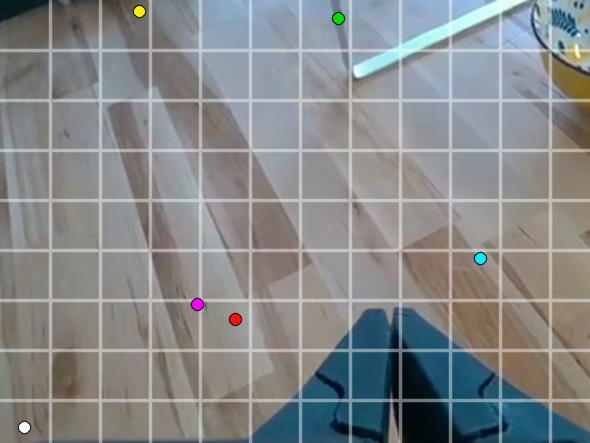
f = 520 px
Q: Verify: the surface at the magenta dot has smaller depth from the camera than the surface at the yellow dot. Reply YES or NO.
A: YES
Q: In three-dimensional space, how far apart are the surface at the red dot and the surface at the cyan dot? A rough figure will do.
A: 14 centimeters
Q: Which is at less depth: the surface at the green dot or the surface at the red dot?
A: the surface at the red dot
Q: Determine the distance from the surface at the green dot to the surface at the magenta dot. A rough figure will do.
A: 21 centimeters
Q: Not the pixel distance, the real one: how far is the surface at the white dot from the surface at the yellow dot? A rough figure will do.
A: 40 centimeters
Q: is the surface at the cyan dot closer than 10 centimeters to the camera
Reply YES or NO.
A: NO
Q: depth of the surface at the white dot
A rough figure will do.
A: 29 centimeters
